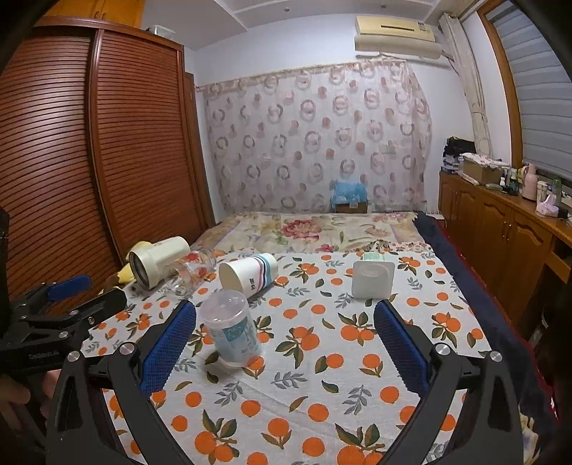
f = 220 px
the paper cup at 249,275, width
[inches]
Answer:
The paper cup at 249,275: about 2.3 inches.
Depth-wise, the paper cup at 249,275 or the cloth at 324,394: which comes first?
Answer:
Going with the cloth.
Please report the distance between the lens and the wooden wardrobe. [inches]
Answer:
That's 26.6 inches.
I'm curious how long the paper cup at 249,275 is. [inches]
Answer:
I'd put the paper cup at 249,275 at 3.9 inches.
